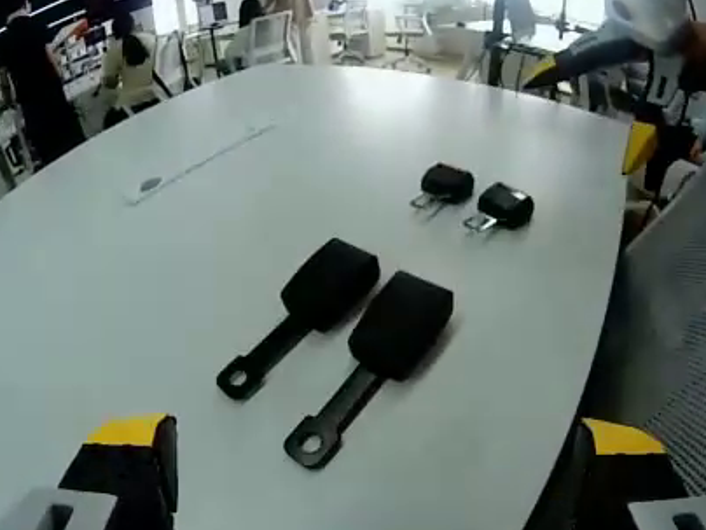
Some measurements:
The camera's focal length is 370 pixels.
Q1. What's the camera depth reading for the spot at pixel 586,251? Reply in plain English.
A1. Depth: 32.2 centimeters.

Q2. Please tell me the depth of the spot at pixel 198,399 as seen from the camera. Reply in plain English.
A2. The camera is 23.9 centimeters from the spot at pixel 198,399.

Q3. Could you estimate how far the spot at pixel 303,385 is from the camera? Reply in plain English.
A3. Somewhere near 24.8 centimeters.

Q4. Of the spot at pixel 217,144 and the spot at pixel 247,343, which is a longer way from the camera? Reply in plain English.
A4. The more distant is the spot at pixel 217,144.

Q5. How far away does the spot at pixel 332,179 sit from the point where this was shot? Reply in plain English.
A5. Looks like 45.1 centimeters.

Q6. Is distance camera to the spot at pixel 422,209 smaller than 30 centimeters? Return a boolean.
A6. false

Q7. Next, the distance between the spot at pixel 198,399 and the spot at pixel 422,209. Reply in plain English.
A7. Roughly 28.9 centimeters in a straight line.

